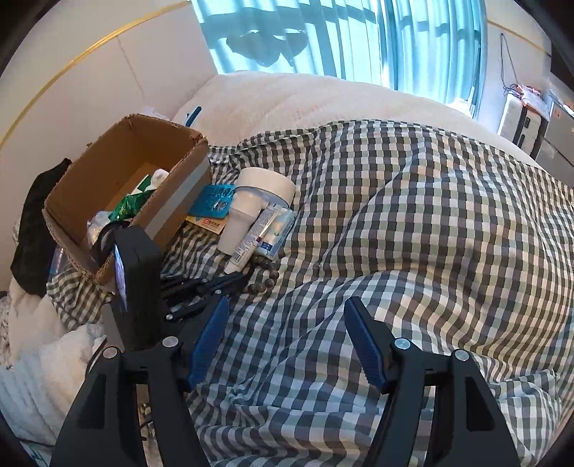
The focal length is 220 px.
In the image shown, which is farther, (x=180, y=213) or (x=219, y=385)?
(x=180, y=213)

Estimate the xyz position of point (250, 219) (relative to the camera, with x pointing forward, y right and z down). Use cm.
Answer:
(25.6, -4.4, -2.5)

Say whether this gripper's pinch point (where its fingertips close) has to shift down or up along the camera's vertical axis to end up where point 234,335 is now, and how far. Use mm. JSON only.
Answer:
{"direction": "down", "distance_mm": 70}

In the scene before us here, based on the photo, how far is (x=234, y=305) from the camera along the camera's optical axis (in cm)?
24.6

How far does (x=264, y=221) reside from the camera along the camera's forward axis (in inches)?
10.07

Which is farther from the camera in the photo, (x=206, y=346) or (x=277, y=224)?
(x=277, y=224)

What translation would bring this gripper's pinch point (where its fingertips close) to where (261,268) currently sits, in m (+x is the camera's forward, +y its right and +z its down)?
(0.128, -0.032, -0.004)

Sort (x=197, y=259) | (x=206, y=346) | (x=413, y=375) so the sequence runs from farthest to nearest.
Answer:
(x=197, y=259)
(x=206, y=346)
(x=413, y=375)

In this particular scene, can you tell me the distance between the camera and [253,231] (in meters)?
0.255

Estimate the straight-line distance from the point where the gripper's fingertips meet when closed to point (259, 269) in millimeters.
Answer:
133

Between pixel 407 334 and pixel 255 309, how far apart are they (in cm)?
16.2

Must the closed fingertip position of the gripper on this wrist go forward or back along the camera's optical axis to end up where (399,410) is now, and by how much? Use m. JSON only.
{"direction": "back", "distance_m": 0.088}

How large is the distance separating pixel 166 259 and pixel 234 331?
156mm

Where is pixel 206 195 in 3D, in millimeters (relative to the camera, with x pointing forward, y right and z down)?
(300, -119, -65)

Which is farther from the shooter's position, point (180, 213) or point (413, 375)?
point (180, 213)

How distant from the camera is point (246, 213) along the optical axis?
0.255m

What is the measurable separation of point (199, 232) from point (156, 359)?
25.7 centimetres

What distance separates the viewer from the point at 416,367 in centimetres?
5.6

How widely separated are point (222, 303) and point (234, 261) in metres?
0.153

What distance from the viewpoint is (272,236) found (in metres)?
0.254

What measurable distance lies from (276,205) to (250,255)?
67 mm

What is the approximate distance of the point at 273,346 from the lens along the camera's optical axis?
0.215m

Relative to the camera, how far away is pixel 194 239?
0.293m

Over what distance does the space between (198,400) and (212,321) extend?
0.200 metres

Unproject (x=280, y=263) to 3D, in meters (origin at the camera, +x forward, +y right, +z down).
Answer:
(0.260, -0.009, 0.027)

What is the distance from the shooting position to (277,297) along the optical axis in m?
0.244

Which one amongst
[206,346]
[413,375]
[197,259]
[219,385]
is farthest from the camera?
[197,259]
